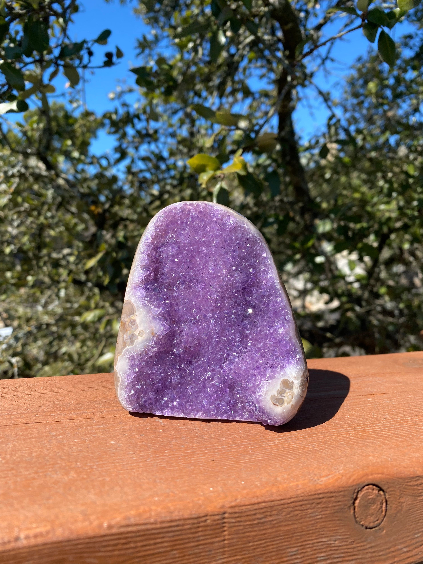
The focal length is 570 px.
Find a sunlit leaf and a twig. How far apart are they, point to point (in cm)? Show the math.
Sunlit leaf: at (387, 48), depth ≈ 57.1 cm
Twig: at (329, 40), depth ≈ 62.7 cm
Offset across the image ≈ 5.6 cm
Depth offset = 62.7 − 57.1 = 5.6 cm
Distance = √(offset across the image² + depth offset²) = √(5.6² + 5.6²) = 7.9 cm
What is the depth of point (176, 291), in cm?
49.2
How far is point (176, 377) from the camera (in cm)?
49.3
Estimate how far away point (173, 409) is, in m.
0.49
